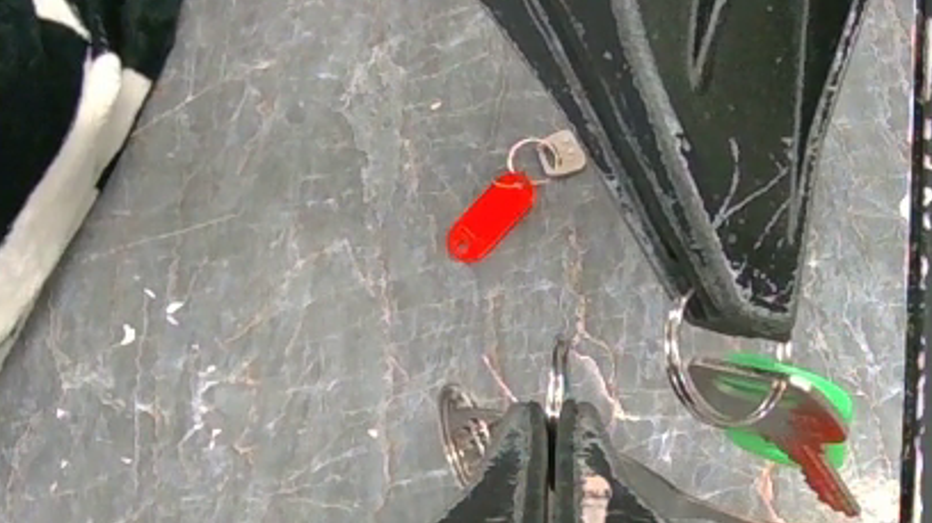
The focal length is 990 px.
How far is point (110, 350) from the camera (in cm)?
46.5
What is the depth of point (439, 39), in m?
0.507
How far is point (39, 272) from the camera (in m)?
0.466
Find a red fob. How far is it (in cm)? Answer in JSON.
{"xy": [499, 208], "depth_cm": 44.7}
